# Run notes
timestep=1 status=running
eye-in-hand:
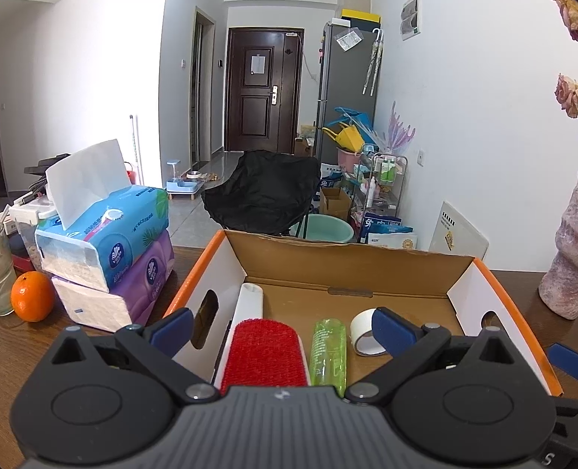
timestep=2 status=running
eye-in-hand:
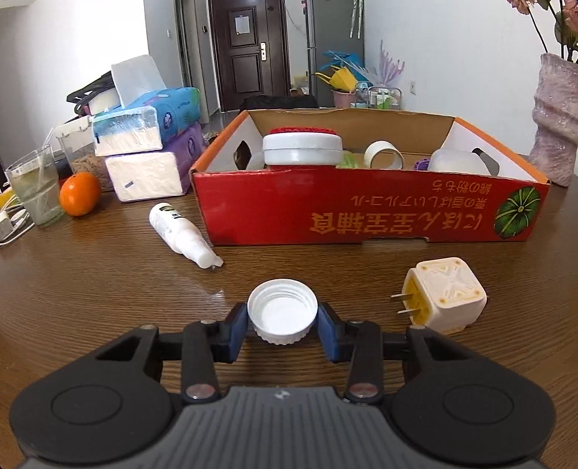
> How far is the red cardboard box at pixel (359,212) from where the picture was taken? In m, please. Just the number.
0.21
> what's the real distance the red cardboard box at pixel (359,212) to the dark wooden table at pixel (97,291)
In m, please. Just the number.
0.23
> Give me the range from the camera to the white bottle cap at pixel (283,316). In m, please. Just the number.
0.15
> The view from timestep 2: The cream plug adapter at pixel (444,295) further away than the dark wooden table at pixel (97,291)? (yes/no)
No.
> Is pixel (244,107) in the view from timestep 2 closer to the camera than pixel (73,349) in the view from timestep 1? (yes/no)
No.
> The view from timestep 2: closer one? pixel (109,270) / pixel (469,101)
pixel (109,270)
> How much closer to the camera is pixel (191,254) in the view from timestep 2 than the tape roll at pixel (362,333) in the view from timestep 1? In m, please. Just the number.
0.04
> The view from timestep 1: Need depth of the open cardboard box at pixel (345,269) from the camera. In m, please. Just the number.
0.33
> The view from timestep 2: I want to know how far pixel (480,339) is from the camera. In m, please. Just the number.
0.15
